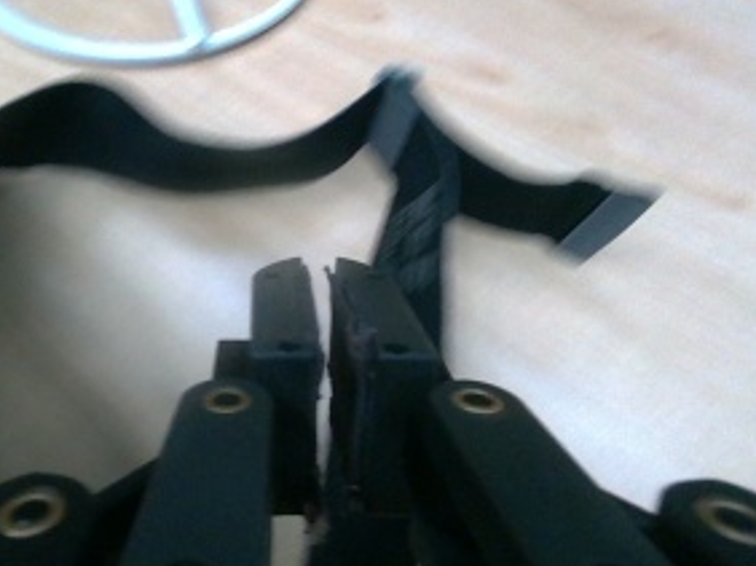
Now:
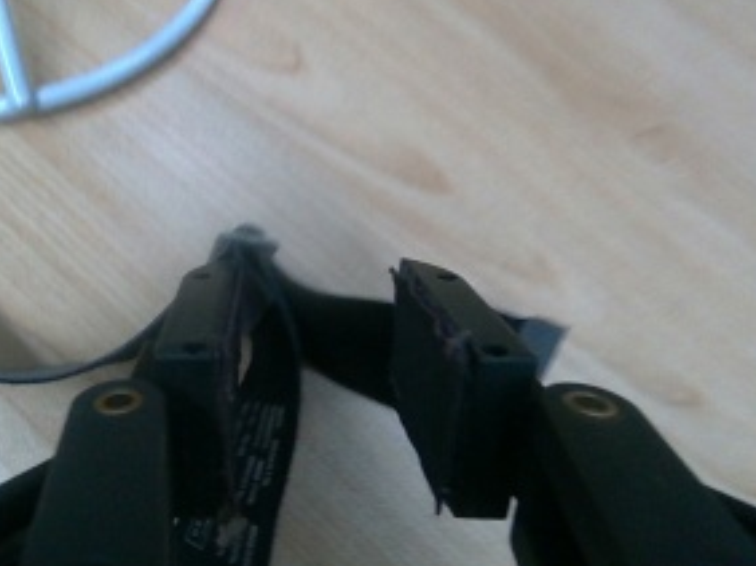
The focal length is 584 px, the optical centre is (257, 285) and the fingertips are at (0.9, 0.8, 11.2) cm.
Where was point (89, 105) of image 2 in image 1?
[237, 49]
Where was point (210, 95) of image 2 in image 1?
[319, 39]
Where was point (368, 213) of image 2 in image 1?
[448, 99]
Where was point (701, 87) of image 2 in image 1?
[690, 3]
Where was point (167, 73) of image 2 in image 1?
[286, 30]
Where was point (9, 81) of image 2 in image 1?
[186, 30]
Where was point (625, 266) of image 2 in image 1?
[658, 121]
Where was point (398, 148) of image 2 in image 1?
[461, 60]
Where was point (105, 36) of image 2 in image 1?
[243, 8]
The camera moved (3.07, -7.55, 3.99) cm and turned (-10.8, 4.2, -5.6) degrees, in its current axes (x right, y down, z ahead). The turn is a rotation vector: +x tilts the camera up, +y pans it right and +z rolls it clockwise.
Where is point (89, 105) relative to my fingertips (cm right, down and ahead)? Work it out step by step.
Same point in image 1: (237, 49)
Lens distortion: small
With the camera's turn undone = (237, 49) rotated by (10.8, -4.2, 5.6) degrees = (221, -96)
Disparity in y = -96 - 105 = -201 px
Pixels from centre = -96 - 285 = -381 px
Depth = (focal length * move down - pixels from centre * move ahead) / disparity = (584 * (-7.55) - (-381) * 3.99) / (-201) = (-4409.2 - (-1520.19)) / (-201) = -2889.01 / (-201) = 14.4 cm
Right of the camera = (x - centre x) * depth / focal length = (89 - 257) * 14.4 / 584 = -4.1 cm
Down from the camera = (y - centre y) * depth / focal length = (105 - 285) * 14.4 / 584 = -4.4 cm
From the fingertips = (right, down, depth) - fingertips = (-4.1, -4.4, 14.4) - (0.9, 0.8, 11.2) = (-5.0, -5.2, 3.2) cm
Between the fingers? no
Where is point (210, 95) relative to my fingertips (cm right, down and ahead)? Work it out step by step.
Same point in image 1: (319, 39)
Lens distortion: small
With the camera's turn undone = (319, 39) rotated by (10.8, -4.2, 5.6) degrees = (312, -95)
Disparity in y = -95 - 95 = -190 px
Pixels from centre = -95 - 285 = -380 px
Depth = (focal length * move down - pixels from centre * move ahead) / disparity = (584 * (-7.55) - (-380) * 3.99) / (-190) = (-4409.2 - (-1516.2)) / (-190) = -2893 / (-190) = 15.2 cm
Right of the camera = (x - centre x) * depth / focal length = (210 - 257) * 15.2 / 584 = -1.2 cm
Down from the camera = (y - centre y) * depth / focal length = (95 - 285) * 15.2 / 584 = -4.9 cm
From the fingertips = (right, down, depth) - fingertips = (-1.2, -4.9, 15.2) - (0.9, 0.8, 11.2) = (-2.1, -5.7, 4.0) cm
Between the fingers? no
